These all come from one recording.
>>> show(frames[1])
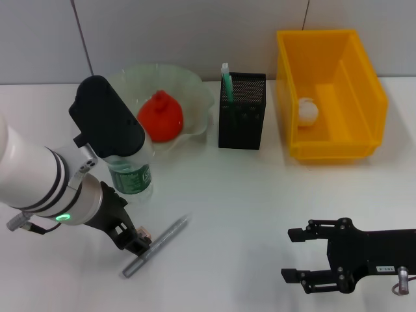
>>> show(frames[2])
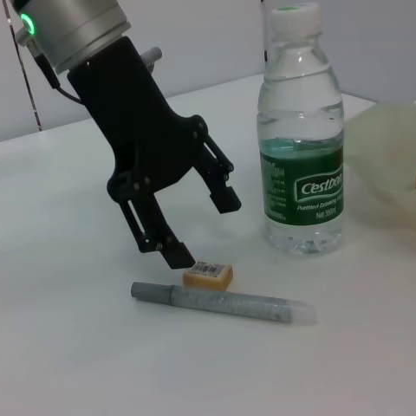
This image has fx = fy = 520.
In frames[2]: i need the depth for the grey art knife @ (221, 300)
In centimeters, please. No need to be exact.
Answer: 36
